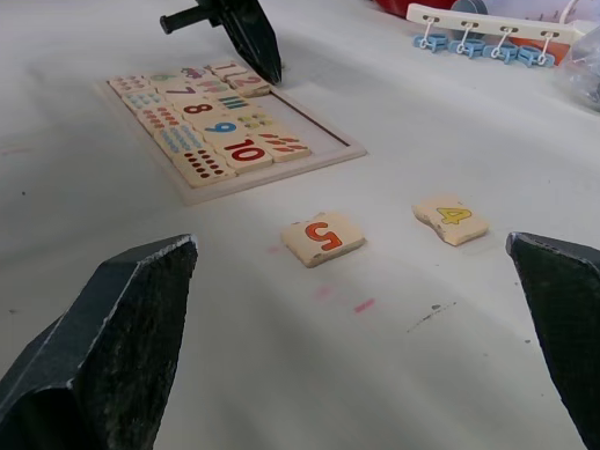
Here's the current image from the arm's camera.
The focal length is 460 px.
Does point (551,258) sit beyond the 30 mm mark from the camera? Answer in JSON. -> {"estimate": true}
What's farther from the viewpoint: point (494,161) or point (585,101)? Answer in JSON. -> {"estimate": "point (585,101)"}
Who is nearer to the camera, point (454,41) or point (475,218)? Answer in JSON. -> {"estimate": "point (475,218)"}
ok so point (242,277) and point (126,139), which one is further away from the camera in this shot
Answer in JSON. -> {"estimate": "point (126,139)"}
